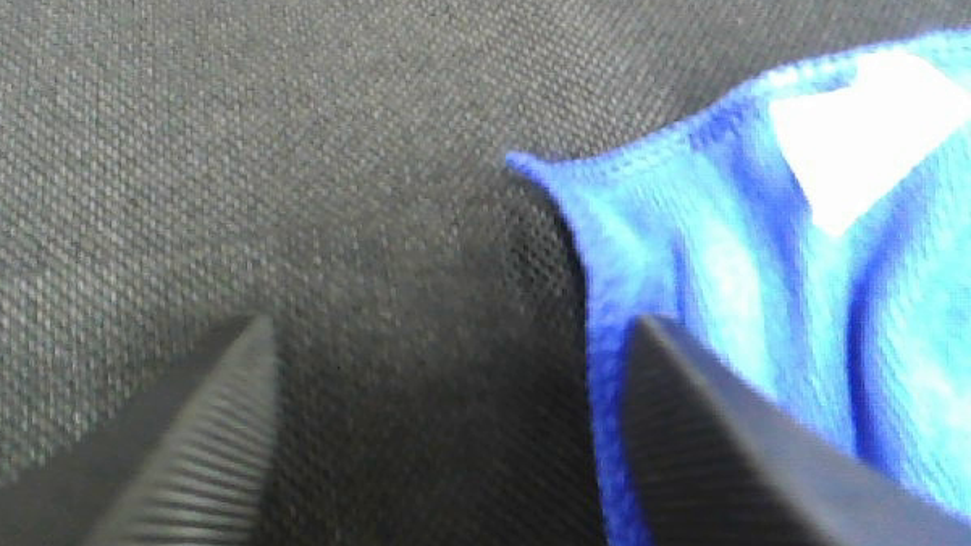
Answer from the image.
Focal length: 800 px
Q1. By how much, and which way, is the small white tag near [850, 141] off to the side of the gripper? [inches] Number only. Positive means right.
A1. 2.7

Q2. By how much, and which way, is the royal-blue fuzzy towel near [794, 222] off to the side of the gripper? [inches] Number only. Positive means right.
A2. 2.2

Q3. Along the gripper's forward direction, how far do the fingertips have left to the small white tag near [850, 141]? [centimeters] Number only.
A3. 2.8

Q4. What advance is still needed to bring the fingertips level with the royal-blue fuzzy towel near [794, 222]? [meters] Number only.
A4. 0.018

